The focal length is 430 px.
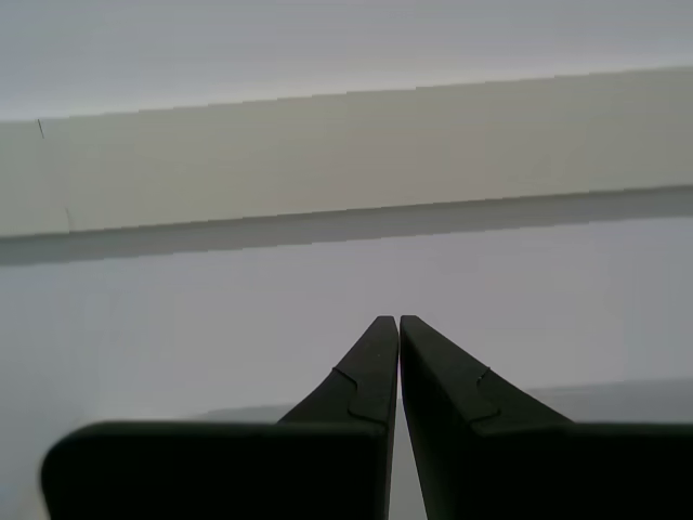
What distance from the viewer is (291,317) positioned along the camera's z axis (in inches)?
20.50

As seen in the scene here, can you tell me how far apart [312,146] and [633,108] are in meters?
0.248

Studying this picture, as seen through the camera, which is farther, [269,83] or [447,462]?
[269,83]

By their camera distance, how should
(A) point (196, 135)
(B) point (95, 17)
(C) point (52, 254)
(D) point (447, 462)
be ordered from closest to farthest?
(D) point (447, 462)
(A) point (196, 135)
(B) point (95, 17)
(C) point (52, 254)

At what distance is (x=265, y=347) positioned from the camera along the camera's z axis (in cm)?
53.2

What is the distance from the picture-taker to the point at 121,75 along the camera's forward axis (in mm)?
397

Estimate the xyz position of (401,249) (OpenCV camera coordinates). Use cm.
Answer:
(5.2, -1.6, 47.9)

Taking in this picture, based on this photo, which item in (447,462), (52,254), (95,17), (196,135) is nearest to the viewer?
(447,462)

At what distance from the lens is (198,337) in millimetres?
532

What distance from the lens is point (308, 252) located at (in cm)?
48.3

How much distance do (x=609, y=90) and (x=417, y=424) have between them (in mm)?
335

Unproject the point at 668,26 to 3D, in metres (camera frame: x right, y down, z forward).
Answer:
(0.280, -0.212, 0.376)

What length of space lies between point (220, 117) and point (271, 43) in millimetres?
139

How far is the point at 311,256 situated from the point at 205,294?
14.1cm

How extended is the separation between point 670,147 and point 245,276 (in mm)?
429

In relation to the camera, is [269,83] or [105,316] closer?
[269,83]

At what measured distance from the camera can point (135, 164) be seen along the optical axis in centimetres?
30.3

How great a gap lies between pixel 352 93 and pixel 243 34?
15.6 centimetres

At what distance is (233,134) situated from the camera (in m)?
0.299

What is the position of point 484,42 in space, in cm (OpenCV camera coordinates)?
(11.5, -19.6, 37.2)

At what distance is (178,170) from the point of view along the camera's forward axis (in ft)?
1.006

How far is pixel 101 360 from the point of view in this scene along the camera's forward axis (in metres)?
0.538
